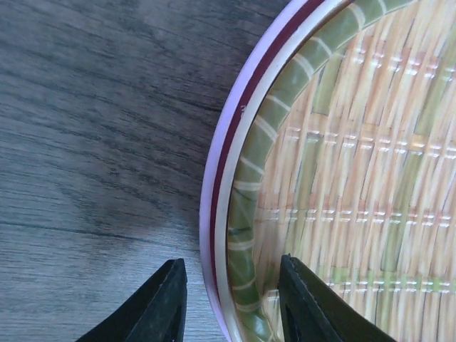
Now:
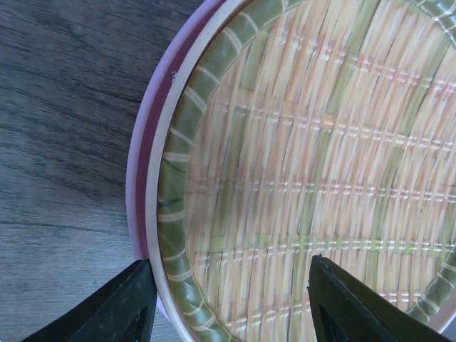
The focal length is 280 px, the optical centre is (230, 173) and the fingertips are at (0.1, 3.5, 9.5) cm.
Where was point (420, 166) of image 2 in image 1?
out of view
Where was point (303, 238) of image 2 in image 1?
[388, 275]
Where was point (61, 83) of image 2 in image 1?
[140, 90]
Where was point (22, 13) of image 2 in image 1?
[109, 20]
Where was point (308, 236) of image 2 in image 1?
[395, 273]
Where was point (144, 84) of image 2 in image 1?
[221, 91]
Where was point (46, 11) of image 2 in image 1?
[131, 17]
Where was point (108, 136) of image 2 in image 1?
[182, 146]
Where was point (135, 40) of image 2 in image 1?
[215, 45]
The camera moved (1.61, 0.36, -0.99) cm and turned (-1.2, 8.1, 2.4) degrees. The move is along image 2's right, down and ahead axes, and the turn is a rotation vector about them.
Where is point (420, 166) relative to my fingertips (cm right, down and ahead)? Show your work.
In image 1: out of view, so can't triangulate
Depth ≈ 15.6 cm
Right of the camera = (x - centre x) * depth / focal length = (420 - 230) * 15.6 / 280 = 10.6 cm
Down from the camera = (y - centre y) * depth / focal length = (166 - 173) * 15.6 / 280 = -0.4 cm
Offset = (right, down, depth) - fingertips = (10.6, -0.4, 15.6) - (0.1, 3.5, 9.5) = (10.5, -3.9, 6.1) cm
Between the fingers? no
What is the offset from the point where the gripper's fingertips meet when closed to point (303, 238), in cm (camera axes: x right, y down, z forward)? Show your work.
In image 1: (388, 275)
Lens distortion: small
Corrected for the turn = (388, 275) rotated by (1.2, -8.1, -2.4) degrees = (342, 257)
Disparity in x = 342 - 303 = 39 px
Pixels from centre = 342 - 230 = 112 px
Depth = (focal length * move right - pixels from centre * move ahead) / disparity = (280 * 1.61 - 112 * (-0.99)) / 39 = (450.8 - (-110.88)) / 39 = 561.68 / 39 = 14.4 cm
Right of the camera = (x - centre x) * depth / focal length = (303 - 230) * 14.4 / 280 = 3.8 cm
Down from the camera = (y - centre y) * depth / focal length = (238 - 173) * 14.4 / 280 = 3.3 cm
Offset = (right, down, depth) - fingertips = (3.8, 3.3, 14.4) - (0.1, 3.5, 9.5) = (3.7, -0.2, 4.9) cm
Between the fingers? no
